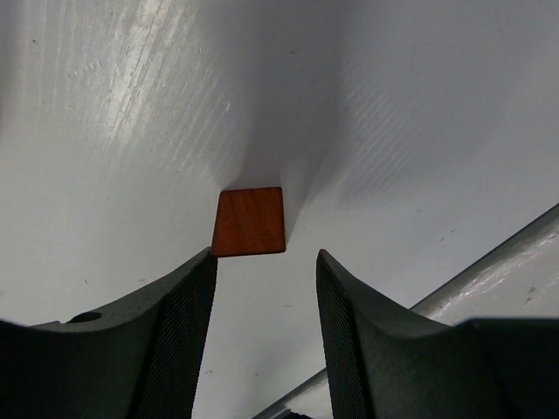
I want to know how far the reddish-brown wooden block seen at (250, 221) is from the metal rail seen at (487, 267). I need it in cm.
Close to 15.2 centimeters.
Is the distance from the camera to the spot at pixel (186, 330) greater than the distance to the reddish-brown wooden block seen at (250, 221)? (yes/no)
No.
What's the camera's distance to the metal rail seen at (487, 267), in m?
Estimated at 0.203 meters.
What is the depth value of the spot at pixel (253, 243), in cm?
13.9 centimeters.
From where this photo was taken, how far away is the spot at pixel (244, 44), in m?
It's roughly 0.119 meters from the lens.
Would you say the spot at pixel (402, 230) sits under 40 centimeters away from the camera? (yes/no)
Yes.
